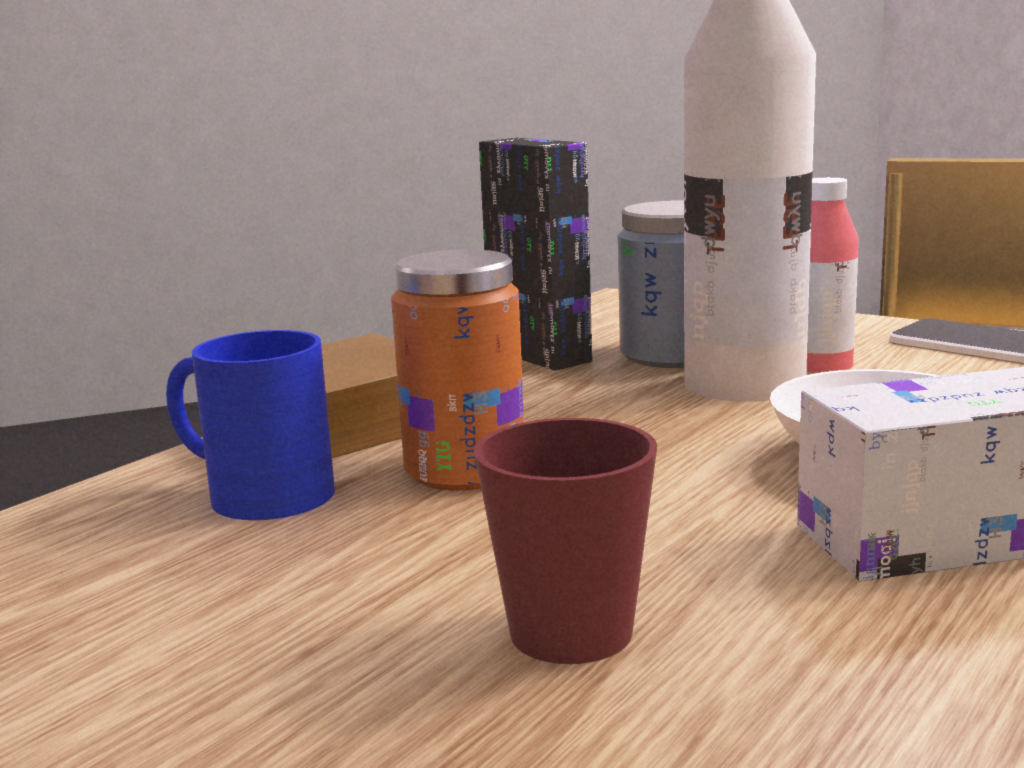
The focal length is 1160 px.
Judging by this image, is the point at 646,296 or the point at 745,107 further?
the point at 646,296

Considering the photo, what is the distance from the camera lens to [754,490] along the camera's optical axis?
0.658 metres

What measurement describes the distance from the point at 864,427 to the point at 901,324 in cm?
51.0

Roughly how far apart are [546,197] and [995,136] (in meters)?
3.451

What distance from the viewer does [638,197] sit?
422.5 centimetres

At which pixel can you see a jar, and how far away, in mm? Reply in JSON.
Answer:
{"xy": [455, 360], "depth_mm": 649}

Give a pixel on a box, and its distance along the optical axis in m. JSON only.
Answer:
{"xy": [542, 241], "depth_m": 0.888}

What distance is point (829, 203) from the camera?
0.849m

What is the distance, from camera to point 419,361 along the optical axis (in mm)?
655

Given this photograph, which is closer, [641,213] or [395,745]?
[395,745]

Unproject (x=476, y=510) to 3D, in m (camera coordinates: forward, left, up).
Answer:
(0.648, 0.020, -0.071)

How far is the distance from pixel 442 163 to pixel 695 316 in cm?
324.4

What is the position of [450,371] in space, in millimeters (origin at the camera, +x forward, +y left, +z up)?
(651, 34, 7)

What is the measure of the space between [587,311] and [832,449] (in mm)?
380

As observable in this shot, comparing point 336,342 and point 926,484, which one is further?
point 336,342

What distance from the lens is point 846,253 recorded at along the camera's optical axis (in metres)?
0.850

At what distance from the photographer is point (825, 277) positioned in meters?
0.853

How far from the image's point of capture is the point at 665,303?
34.79 inches

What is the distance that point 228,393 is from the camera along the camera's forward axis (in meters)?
0.628
